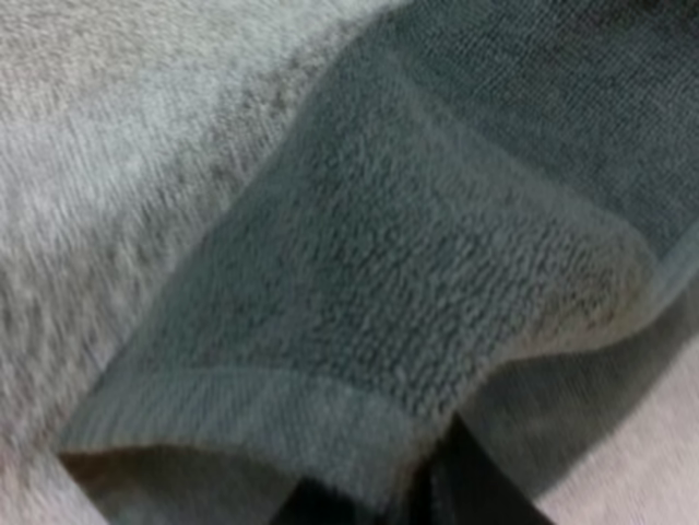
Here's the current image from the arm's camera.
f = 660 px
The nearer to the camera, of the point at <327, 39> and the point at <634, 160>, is the point at <634, 160>.
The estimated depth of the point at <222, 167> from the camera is 0.19 meters.
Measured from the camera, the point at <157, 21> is 0.18 meters away.
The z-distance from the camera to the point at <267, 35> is 0.19 meters.
